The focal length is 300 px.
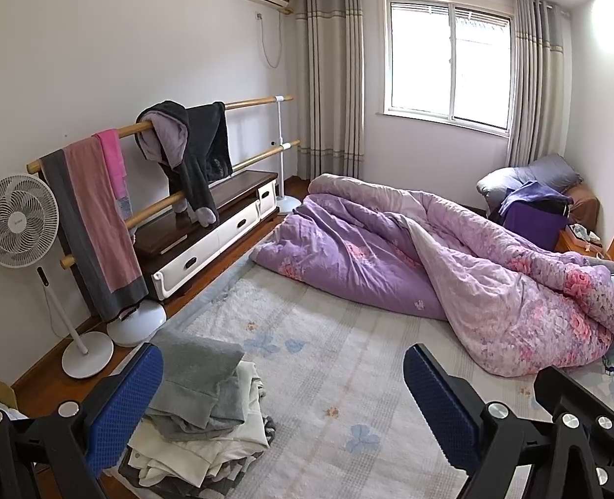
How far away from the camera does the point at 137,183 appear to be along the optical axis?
1491mm

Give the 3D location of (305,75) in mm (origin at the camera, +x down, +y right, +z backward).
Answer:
(-1762, 16, -2706)

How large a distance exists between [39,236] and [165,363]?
2.720ft

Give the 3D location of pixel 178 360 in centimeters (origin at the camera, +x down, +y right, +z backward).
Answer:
(20.9, -24.0, -50.9)

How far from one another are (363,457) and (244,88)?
100.15 inches

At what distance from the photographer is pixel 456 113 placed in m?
2.515

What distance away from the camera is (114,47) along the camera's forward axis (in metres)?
1.116

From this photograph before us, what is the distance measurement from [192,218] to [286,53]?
209.0 cm

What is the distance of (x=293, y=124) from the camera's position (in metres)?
2.980

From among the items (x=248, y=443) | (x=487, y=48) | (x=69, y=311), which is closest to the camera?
(x=248, y=443)

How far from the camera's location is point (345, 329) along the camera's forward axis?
2.815 feet

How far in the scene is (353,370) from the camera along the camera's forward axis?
732 mm

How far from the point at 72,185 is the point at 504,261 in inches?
66.09

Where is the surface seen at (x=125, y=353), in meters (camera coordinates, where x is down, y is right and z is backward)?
(0.518, -0.901, -1.249)

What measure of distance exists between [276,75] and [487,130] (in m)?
2.091

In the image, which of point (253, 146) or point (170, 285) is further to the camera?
point (253, 146)

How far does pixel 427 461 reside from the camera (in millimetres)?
494

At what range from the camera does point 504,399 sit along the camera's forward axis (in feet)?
1.997

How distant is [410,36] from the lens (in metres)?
2.290

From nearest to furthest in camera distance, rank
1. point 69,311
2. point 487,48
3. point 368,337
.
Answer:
1. point 368,337
2. point 69,311
3. point 487,48

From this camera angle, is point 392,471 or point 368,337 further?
point 368,337

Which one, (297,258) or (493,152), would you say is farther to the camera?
(493,152)

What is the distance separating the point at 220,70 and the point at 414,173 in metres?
2.077
